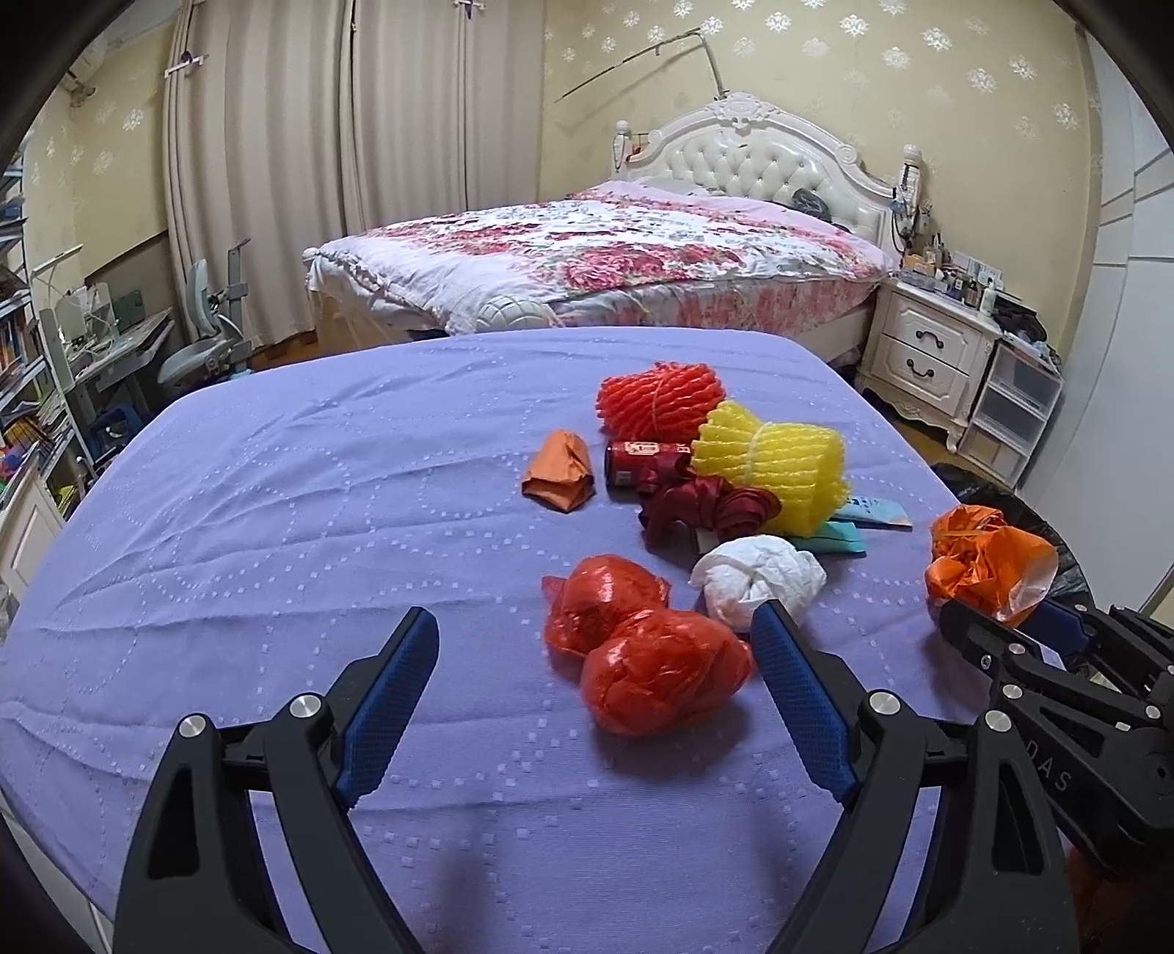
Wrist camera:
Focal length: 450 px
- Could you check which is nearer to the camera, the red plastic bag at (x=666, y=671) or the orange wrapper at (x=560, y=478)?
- The red plastic bag, it seems.
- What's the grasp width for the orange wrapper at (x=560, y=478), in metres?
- My estimate is 0.036 metres.
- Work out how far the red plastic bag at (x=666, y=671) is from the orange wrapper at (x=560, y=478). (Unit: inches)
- Straight line: 5.1 inches.
